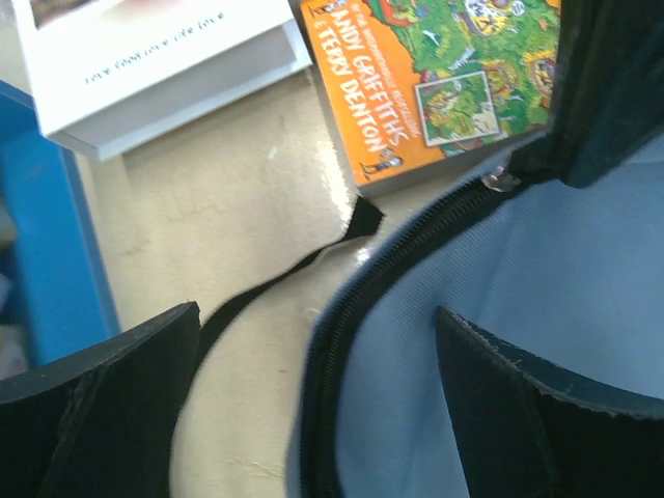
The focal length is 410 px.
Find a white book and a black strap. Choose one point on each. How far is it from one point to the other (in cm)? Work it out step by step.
White book: pixel (156, 73), depth ≈ 21.2 cm
Black strap: pixel (244, 299), depth ≈ 25.9 cm
Gap across the image ≈ 13.0 cm
Depth gap = 25.9 - 21.2 = 4.7 cm
Distance = √(gap across the image² + depth gap²) = √(13.0² + 4.7²) = 13.8 cm
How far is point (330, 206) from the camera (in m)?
0.255
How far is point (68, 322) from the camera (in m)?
0.271
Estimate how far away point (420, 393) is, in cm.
16.5
